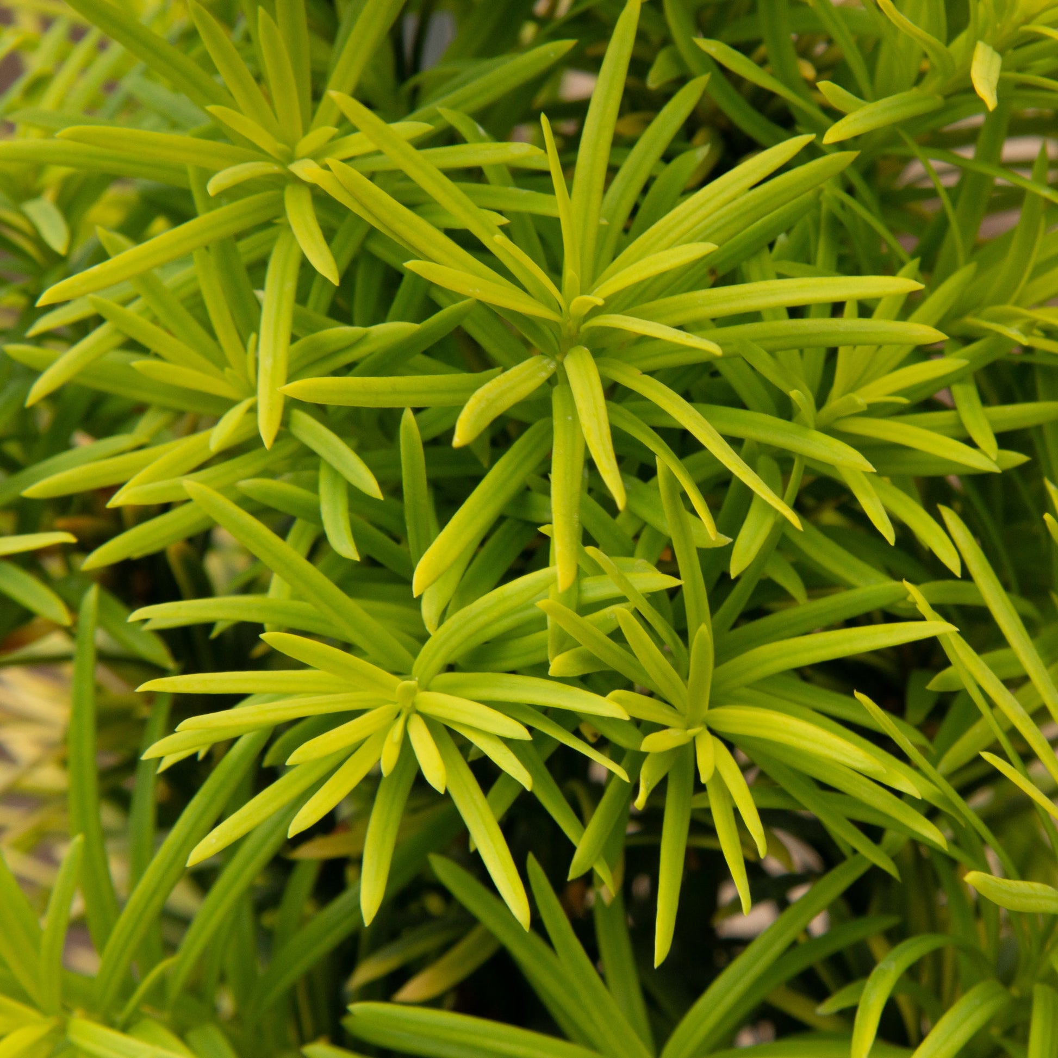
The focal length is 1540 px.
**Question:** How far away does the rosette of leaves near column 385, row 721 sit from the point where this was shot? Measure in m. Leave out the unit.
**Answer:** 0.238

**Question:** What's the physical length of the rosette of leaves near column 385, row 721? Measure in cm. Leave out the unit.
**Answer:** 8.0

